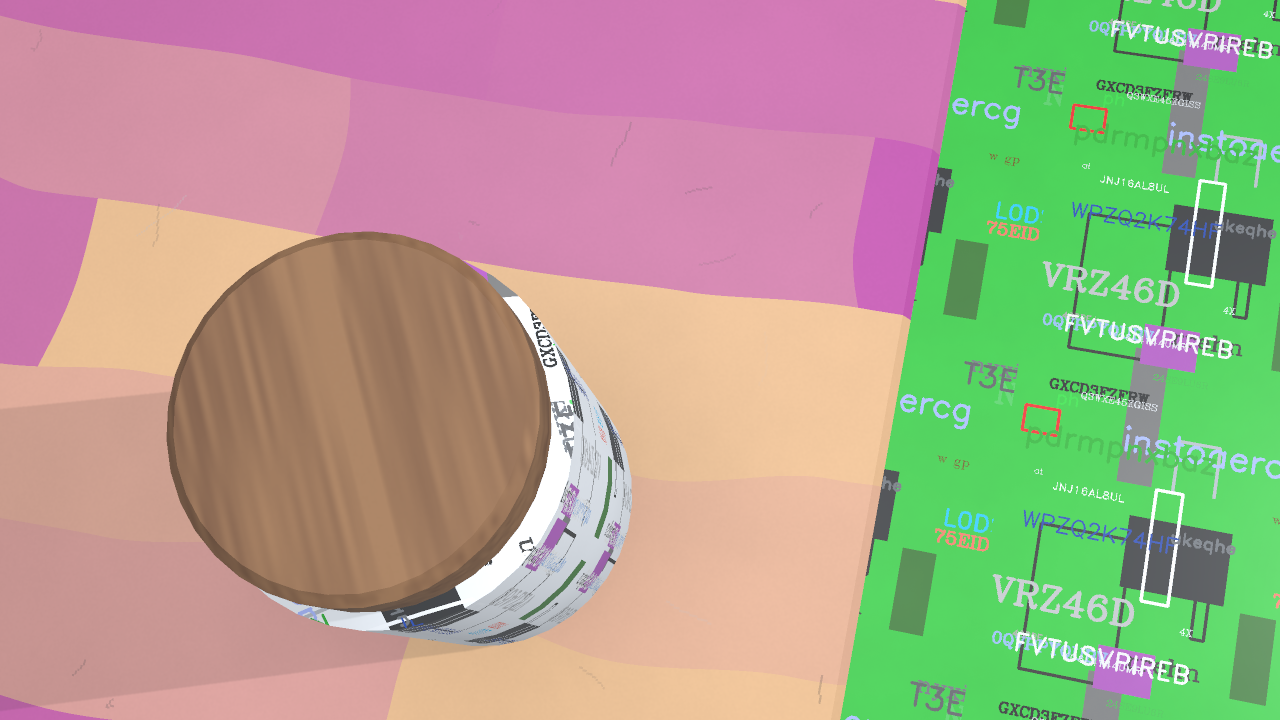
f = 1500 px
how far apart the surface at (x=428, y=363) and the jar at (x=396, y=446)
Answer in m. 0.014 meters
Need to know the nearer one: the surface at (x=544, y=616) or the jar at (x=396, y=446). the jar at (x=396, y=446)
Measure the surface at (x=525, y=696) to the surface at (x=220, y=474), straight line. Answer in m. 0.118 meters
depth check: the surface at (x=766, y=480) beyond the surface at (x=428, y=363)? (yes/no) yes
What depth does the camera see the surface at (x=220, y=474) at? Answer in m. 0.235 meters
Let me know the depth of the surface at (x=1002, y=554). Answer in m. 1.244 meters
What's the distance from my viewpoint to the surface at (x=414, y=593)? Answer in m. 0.230 meters
